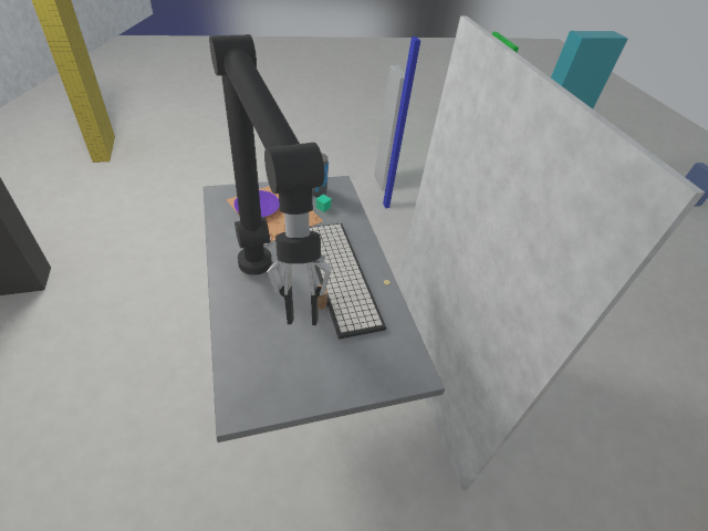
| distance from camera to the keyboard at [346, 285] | 1.23m |
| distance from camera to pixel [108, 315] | 2.20m |
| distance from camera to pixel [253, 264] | 1.23m |
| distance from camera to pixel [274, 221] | 1.42m |
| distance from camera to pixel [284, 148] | 0.68m |
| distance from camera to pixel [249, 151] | 1.01m |
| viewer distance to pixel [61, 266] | 2.40m |
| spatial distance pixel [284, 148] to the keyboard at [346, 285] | 0.61m |
